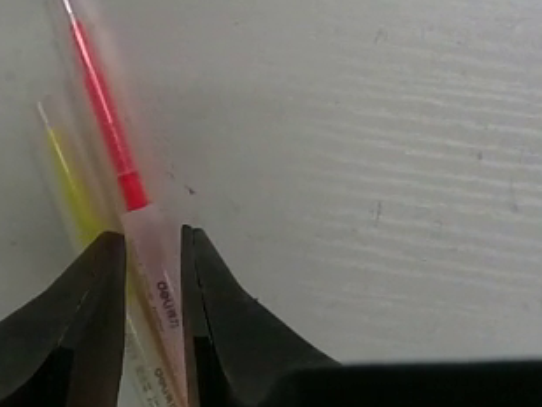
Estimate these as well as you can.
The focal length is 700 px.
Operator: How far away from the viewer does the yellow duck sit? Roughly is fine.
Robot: I'd need a view that shows the yellow duck, and this one doesn't.
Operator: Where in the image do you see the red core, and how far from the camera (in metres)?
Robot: 107,121, 0.16m
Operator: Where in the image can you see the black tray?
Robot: I can't see the black tray here.
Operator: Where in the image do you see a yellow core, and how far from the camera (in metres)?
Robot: 71,178, 0.17m
